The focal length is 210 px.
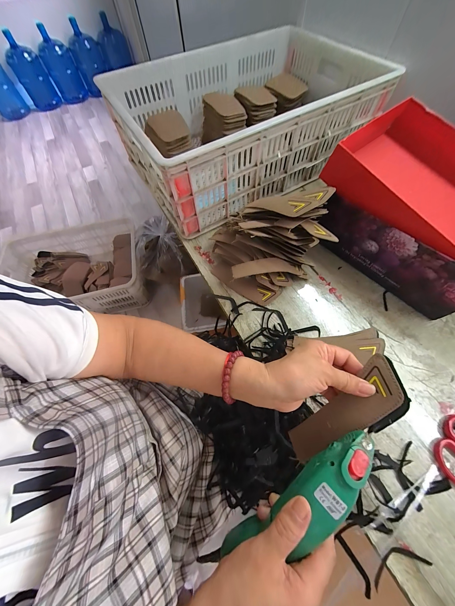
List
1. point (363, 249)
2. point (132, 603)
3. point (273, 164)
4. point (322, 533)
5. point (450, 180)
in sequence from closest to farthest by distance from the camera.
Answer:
1. point (132, 603)
2. point (322, 533)
3. point (363, 249)
4. point (273, 164)
5. point (450, 180)

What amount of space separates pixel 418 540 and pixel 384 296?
14.32 inches

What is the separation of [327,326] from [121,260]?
102.2cm

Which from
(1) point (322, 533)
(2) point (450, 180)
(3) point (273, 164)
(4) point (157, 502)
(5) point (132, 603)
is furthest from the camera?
(2) point (450, 180)

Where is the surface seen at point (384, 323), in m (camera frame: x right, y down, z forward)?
(0.299, 0.040, 0.405)

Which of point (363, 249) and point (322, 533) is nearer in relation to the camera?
point (322, 533)

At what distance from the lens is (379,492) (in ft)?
0.943

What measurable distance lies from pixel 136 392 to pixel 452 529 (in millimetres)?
458

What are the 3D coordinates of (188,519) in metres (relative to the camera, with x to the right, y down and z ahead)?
(-0.054, 0.299, 0.293)

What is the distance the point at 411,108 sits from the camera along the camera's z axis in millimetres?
439

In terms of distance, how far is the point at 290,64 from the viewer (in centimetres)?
69.5

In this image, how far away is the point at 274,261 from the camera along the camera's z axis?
40.1 centimetres

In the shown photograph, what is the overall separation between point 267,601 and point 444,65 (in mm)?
891

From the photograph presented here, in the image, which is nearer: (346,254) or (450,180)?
(346,254)

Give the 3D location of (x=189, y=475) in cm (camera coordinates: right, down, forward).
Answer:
(-5.2, 23.8, 29.2)

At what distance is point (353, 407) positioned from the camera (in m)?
0.234

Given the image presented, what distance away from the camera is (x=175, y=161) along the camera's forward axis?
35.9 centimetres

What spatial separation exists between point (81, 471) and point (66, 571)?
55mm

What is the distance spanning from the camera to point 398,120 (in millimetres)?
460

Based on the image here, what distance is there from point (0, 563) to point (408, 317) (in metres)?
0.575

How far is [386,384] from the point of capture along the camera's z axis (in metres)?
0.220

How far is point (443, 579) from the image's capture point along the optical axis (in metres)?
0.255

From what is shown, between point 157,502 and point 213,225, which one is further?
point 213,225
